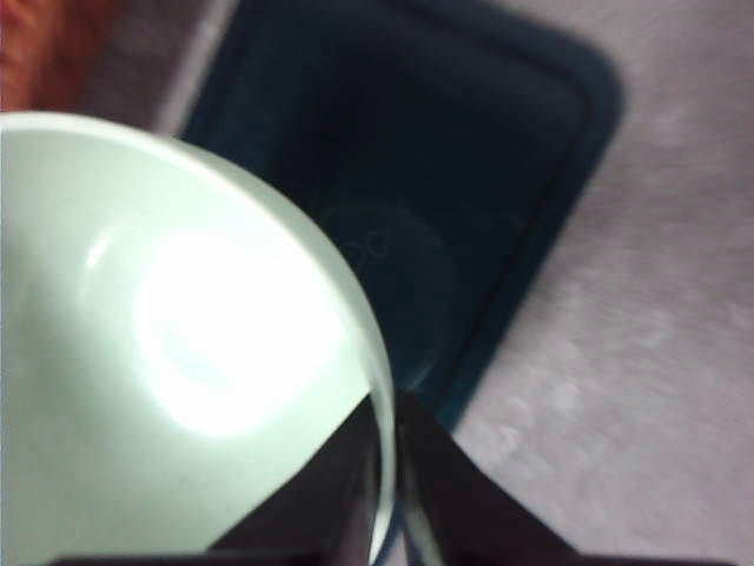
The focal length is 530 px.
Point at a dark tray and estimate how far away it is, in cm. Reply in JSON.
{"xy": [436, 130], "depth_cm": 20.4}
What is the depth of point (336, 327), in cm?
14.3
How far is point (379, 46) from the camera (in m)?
0.205
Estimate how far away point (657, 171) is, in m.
0.195
